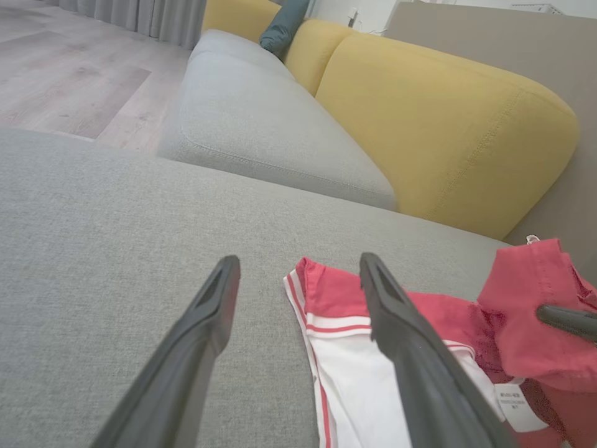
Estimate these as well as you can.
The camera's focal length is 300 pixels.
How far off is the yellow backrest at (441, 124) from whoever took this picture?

74.9 centimeters

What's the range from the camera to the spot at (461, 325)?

25.8 centimeters

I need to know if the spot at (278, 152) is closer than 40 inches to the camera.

yes

